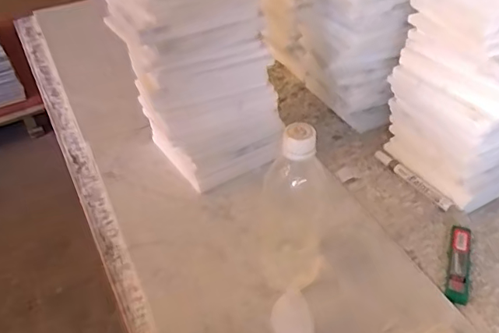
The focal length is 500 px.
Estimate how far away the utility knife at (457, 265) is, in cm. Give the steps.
Edges: (460, 226), (456, 304)
Real size parallel to the image plane ≈ 9.5 cm
Apparent size = √((460 − 456)² + (304 − 226)²) = 78 px
Distance from the camera = focal length × real size ÷ apparent size = 500 × 9.5 ÷ 78 = 60.9 cm
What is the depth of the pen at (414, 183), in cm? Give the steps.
Edges: (376, 151), (450, 208)
Real size parallel to the image plane ≈ 13.5 cm
Apparent size = √((450 − 376)² + (208 − 151)²) = 93 px
Distance from the camera = focal length × real size ÷ apparent size = 500 × 13.5 ÷ 93 = 72.6 cm
